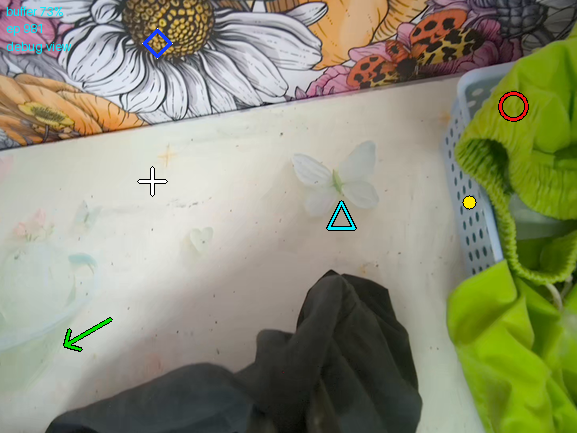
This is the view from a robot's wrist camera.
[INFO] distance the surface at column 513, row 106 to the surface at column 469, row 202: 3.3 inches
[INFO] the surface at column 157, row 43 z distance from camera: 12.0 inches
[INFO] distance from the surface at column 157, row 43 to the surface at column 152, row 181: 6.6 inches
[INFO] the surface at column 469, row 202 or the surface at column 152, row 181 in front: the surface at column 469, row 202
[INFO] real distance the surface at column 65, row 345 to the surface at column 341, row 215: 15.7 inches
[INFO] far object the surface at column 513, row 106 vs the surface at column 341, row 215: the surface at column 341, row 215
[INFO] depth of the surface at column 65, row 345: 14.1 inches
